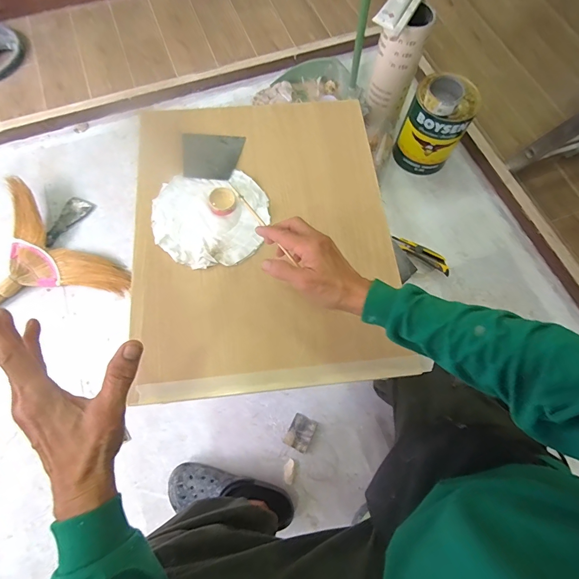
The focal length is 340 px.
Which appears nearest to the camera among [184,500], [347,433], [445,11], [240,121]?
[240,121]

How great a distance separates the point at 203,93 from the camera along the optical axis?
1.095 meters

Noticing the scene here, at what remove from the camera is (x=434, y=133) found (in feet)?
2.903

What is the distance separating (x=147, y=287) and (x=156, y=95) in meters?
0.864

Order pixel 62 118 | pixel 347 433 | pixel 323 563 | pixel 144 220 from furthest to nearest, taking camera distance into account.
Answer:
pixel 62 118 > pixel 347 433 > pixel 144 220 > pixel 323 563

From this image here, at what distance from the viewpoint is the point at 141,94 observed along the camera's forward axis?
3.536 feet

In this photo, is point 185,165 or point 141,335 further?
point 185,165

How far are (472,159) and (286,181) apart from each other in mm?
758

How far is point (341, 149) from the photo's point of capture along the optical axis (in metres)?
0.588

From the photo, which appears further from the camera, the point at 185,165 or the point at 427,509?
the point at 185,165

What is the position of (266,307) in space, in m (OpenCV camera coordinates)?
(-0.033, 0.027, 0.496)

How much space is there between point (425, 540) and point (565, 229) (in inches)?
61.47

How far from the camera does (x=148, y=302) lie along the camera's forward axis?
0.499 m

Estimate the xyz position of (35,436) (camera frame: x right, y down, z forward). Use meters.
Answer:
(-0.204, 0.118, 0.274)

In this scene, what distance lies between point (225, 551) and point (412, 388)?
37.9 cm

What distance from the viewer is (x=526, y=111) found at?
1565 mm

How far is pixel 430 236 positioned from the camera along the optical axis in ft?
3.154

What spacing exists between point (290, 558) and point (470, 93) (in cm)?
106.3

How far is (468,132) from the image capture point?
1.028m

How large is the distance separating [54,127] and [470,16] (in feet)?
6.630

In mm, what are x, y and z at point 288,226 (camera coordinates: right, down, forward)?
(-1, -79, 431)

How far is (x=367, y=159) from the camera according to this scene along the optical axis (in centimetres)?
59.0
